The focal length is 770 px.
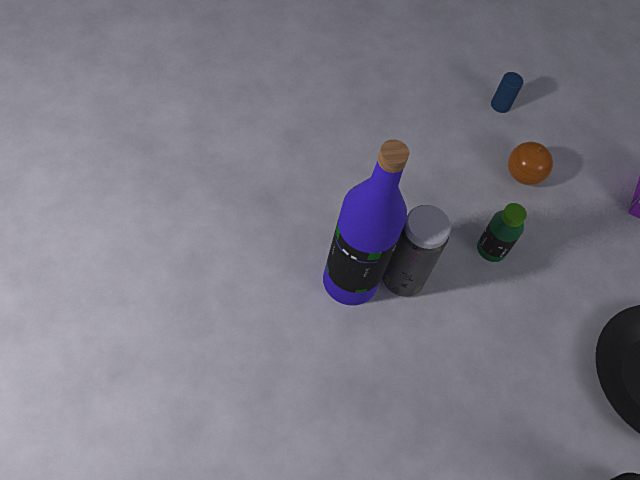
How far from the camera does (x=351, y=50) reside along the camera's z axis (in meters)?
1.250

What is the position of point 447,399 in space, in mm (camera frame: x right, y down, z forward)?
(163, 204, 979)

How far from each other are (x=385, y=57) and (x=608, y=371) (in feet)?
1.956

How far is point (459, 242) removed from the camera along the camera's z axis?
43.12 inches

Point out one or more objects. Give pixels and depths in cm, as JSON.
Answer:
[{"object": "cylinder", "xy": [507, 92], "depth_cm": 118.0}]

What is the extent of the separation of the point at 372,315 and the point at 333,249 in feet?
0.418

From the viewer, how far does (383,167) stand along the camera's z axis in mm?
790

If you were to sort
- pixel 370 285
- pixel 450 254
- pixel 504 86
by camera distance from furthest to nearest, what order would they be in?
pixel 504 86 → pixel 450 254 → pixel 370 285

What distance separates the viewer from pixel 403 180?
44.74 inches

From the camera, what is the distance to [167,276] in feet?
3.333

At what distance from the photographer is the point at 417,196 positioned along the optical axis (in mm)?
1125

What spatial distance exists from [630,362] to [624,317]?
0.061m

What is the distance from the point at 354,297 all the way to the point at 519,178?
1.064 ft

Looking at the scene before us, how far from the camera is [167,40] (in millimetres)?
1214

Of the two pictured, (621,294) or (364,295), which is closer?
(364,295)

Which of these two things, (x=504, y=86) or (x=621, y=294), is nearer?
(x=621, y=294)

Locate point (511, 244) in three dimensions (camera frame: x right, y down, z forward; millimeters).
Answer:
(261, 6, 1044)

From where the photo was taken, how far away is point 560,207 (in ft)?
3.760
